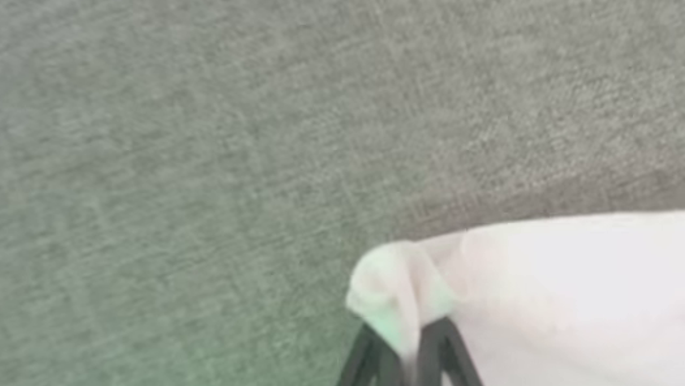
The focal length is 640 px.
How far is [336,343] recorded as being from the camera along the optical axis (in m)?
0.122

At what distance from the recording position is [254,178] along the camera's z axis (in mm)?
126

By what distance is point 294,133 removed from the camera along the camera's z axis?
126mm

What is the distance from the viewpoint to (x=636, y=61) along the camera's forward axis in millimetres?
120

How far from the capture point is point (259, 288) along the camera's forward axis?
0.124 meters

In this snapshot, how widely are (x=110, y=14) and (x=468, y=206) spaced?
0.258ft

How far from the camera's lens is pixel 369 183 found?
123 millimetres

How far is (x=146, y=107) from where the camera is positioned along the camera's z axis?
129mm

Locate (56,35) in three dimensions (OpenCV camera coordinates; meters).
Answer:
(-0.055, -0.030, 0.133)

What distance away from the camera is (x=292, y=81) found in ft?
0.415

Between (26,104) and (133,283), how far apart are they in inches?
1.60

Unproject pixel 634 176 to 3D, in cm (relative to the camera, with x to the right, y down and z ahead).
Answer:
(5.6, -0.3, 11.8)

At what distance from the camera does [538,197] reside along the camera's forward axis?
0.119 m

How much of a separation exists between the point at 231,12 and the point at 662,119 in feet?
0.282

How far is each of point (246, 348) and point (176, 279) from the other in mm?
19

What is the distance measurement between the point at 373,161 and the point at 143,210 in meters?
0.045

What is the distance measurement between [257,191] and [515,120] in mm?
51

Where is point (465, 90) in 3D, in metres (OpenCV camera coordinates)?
(0.024, -0.020, 0.123)
